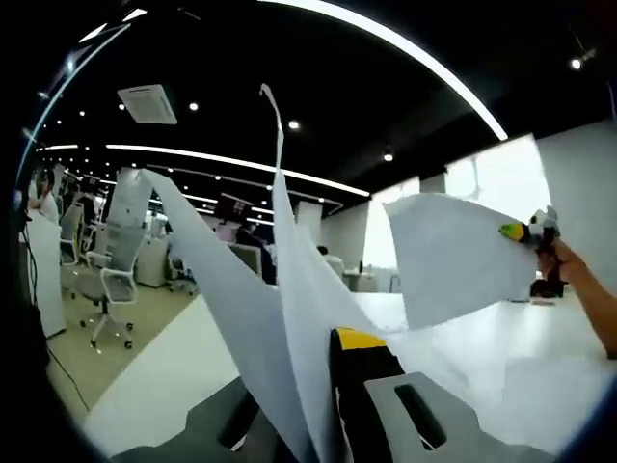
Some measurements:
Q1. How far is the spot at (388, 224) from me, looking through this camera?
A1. 4321 millimetres

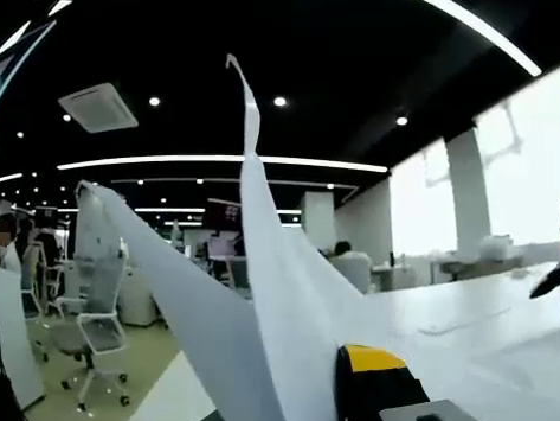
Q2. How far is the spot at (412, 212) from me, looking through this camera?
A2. 3947 millimetres

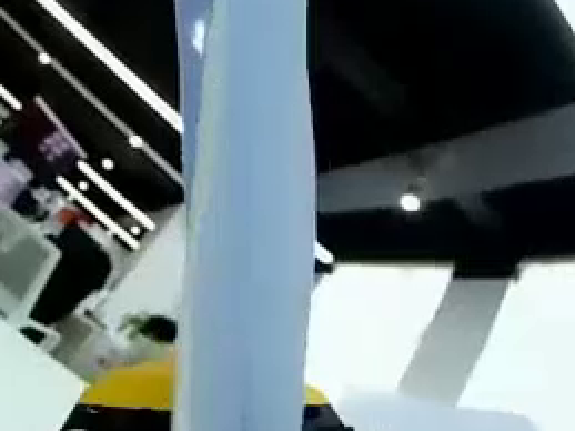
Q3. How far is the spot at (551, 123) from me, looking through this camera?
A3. 2375 millimetres

